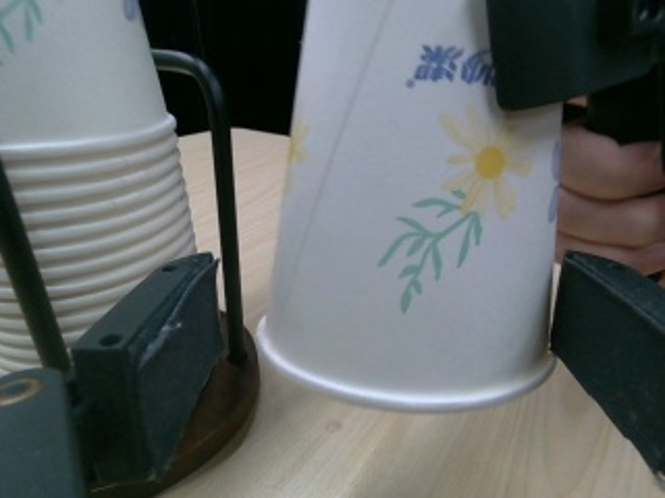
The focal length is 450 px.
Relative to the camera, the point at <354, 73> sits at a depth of 8 cm.
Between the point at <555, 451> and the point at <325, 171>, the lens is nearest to the point at <325, 171>.
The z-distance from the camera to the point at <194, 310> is 9 cm.
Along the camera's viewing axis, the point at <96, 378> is 6 cm out.
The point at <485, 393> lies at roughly 8 cm from the camera.
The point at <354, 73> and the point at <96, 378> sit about 6 cm from each other.
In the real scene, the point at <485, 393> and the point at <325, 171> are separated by 5 cm, point to point.
